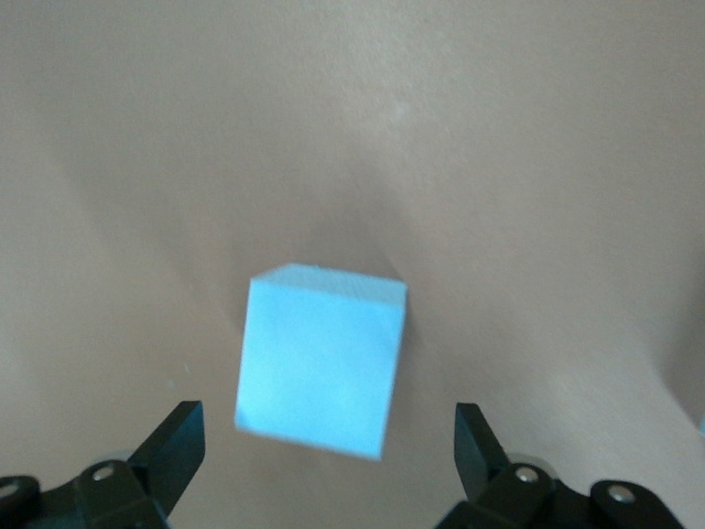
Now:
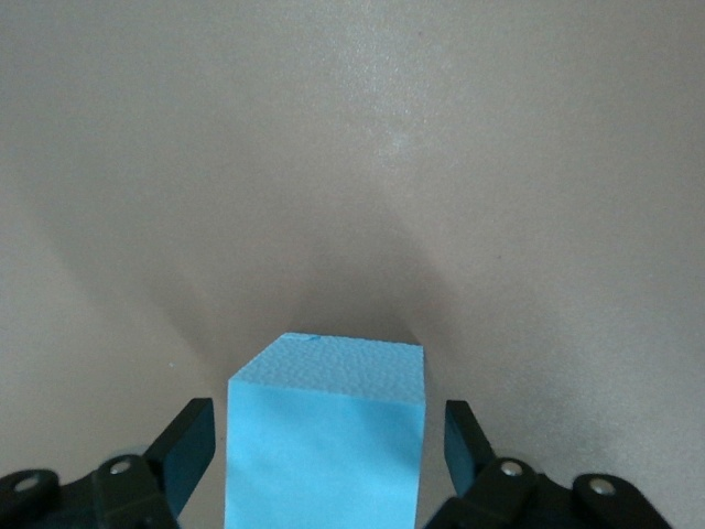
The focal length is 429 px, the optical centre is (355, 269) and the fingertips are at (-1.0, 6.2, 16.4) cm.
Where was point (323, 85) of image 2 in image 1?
[341, 57]
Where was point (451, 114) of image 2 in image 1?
[445, 90]
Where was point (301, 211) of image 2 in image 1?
[313, 162]
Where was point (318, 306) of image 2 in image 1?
[321, 244]
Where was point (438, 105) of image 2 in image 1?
[436, 81]
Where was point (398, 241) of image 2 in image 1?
[392, 193]
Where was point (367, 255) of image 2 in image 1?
[365, 203]
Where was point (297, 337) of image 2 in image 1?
[302, 268]
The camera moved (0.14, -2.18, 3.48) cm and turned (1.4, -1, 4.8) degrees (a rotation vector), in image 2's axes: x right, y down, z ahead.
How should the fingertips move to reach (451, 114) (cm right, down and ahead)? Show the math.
Match in image 1: (445, 90)
Lens distortion: small
Without the rotation = (445, 90) rotated by (-1.4, 1, -4.8) degrees = (437, 94)
Disparity in y = 94 - 114 = -20 px
Pixels from centre = 94 - 269 = -175 px
Depth = (focal length × move down - pixels from centre × move ahead) / disparity = (429 × (-2.18) - (-175) × 3.48) / (-20) = (-935.22 - (-609)) / (-20) = -326.22 / (-20) = 16.3 cm
Right of the camera = (x - centre x) × depth / focal length = (451 - 355) × 16.3 / 429 = 3.6 cm
Down from the camera = (y - centre y) × depth / focal length = (114 - 269) × 16.3 / 429 = -5.9 cm
From the fingertips = (right, down, depth) - fingertips = (3.6, -5.9, 16.3) - (-1.0, 6.2, 16.4) = (4.6, -12.1, -0.1) cm
If I closed now, would that point be between the fingertips? no
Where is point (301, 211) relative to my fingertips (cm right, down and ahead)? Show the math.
Match in image 1: (313, 162)
Lens distortion: small
Without the rotation = (313, 162) rotated by (-1.4, 1, -4.8) degrees = (312, 177)
Disparity in y = 177 - 211 = -34 px
Pixels from centre = 177 - 269 = -92 px
Depth = (focal length × move down - pixels from centre × move ahead) / disparity = (429 × (-2.18) - (-92) × 3.48) / (-34) = (-935.22 - (-320.16)) / (-34) = -615.06 / (-34) = 18.1 cm
Right of the camera = (x - centre x) × depth / focal length = (301 - 355) × 18.1 / 429 = -2.3 cm
Down from the camera = (y - centre y) × depth / focal length = (211 - 269) × 18.1 / 429 = -2.4 cm
From the fingertips = (right, down, depth) - fingertips = (-2.3, -2.4, 18.1) - (-1.0, 6.2, 16.4) = (-1.3, -8.6, 1.7) cm
If I closed now, would that point be between the fingertips? no
